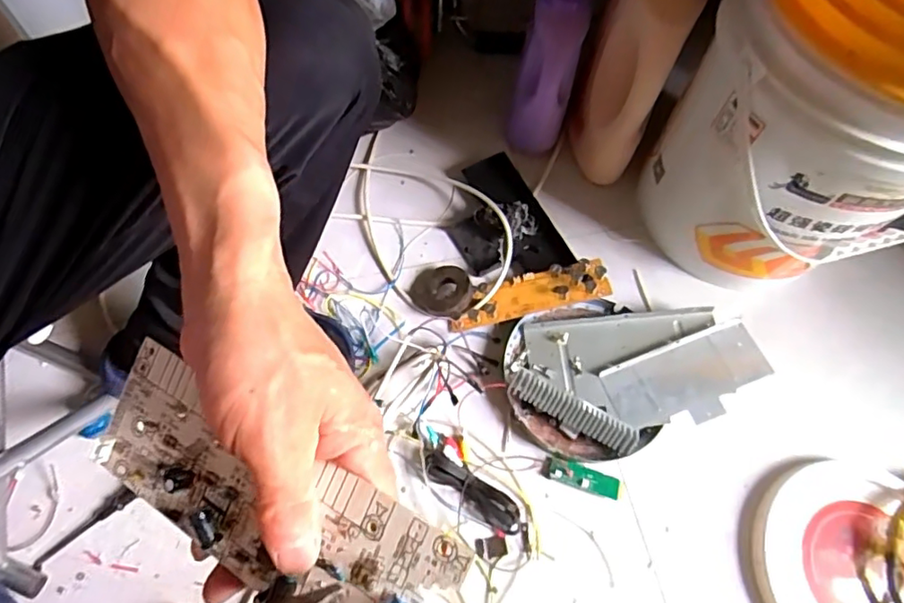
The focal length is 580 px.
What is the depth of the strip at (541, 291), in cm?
74.8
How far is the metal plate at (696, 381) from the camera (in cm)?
69.8
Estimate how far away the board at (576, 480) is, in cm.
67.0
